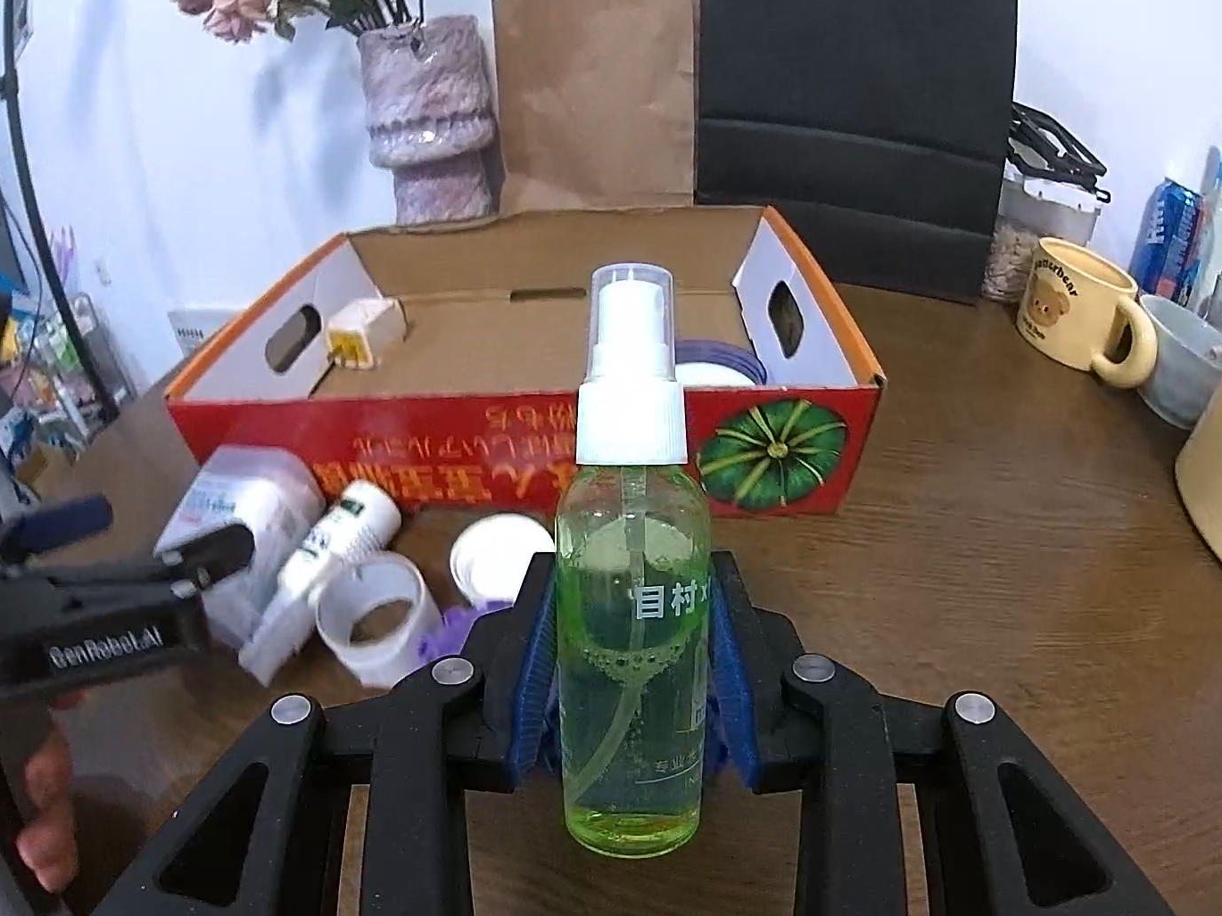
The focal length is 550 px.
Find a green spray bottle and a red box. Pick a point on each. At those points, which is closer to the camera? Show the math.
Green spray bottle: at (632, 520), depth ≈ 9.8 cm
Red box: at (464, 416), depth ≈ 19.3 cm
Depths: 9.8 < 19.3
Closer: green spray bottle
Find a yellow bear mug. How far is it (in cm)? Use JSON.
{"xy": [1078, 307], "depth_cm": 29.7}
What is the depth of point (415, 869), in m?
0.038
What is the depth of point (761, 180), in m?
0.397
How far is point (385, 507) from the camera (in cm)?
21.1
